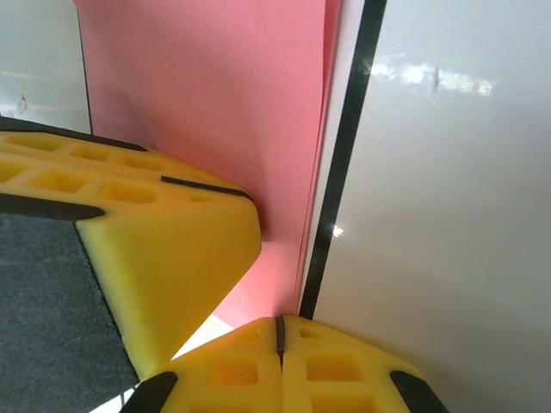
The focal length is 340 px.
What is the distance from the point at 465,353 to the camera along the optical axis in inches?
2.54

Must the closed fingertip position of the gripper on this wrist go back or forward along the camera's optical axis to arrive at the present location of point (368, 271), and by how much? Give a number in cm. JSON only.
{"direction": "back", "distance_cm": 2.1}

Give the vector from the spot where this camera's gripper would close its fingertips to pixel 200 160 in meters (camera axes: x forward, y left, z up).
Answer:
(0.001, 0.023, 0.048)

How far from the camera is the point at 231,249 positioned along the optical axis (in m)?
0.08

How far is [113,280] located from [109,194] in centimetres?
2.1

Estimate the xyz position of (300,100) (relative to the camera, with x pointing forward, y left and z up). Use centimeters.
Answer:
(7.0, -0.5, 2.3)

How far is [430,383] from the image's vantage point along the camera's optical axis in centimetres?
7.1

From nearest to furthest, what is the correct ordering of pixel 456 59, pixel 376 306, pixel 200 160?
pixel 456 59
pixel 376 306
pixel 200 160

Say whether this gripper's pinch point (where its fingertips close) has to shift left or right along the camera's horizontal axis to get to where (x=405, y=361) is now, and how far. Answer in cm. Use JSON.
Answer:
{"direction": "right", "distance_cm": 2.5}

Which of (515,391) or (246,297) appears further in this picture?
(246,297)

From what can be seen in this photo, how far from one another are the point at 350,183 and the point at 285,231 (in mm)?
22

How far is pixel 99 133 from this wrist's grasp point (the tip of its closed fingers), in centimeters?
9.6

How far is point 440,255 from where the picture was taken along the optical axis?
0.204 feet

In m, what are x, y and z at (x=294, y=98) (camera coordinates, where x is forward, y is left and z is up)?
(0.071, -0.004, 0.023)

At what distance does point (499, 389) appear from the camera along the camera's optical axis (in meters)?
0.06

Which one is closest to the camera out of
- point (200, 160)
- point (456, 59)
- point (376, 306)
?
point (456, 59)

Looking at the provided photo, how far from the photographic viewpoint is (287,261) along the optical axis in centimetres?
8.6

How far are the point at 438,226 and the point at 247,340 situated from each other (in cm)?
4.7

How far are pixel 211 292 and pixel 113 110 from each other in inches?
3.04

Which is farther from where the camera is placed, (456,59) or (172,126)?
(172,126)

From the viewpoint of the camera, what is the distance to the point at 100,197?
62 mm

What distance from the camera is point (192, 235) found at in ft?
0.22

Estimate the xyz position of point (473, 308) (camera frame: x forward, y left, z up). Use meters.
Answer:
(0.061, -0.036, -0.018)

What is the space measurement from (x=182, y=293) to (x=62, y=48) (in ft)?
0.36

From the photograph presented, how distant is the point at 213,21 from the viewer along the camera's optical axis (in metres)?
0.08

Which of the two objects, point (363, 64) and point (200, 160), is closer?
point (363, 64)

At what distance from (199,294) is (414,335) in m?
0.04
